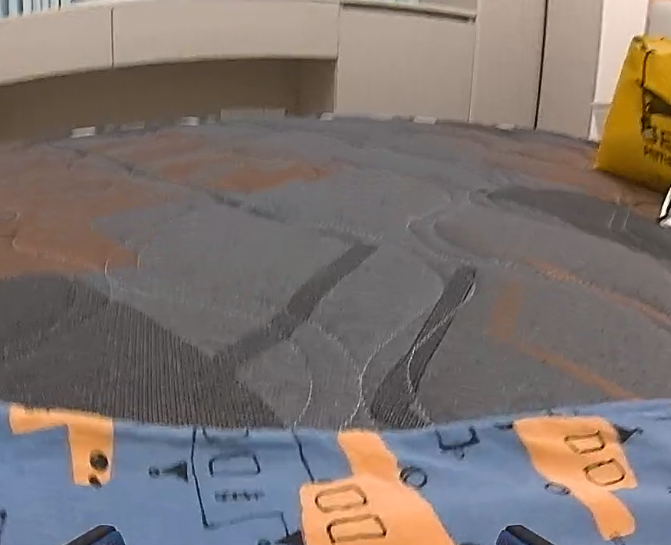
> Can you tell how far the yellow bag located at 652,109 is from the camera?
731 mm
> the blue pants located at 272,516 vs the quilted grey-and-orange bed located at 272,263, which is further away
The quilted grey-and-orange bed
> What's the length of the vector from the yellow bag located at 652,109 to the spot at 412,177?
391 mm
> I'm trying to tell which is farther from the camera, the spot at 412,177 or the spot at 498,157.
The spot at 498,157
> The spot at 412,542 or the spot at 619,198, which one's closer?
The spot at 412,542
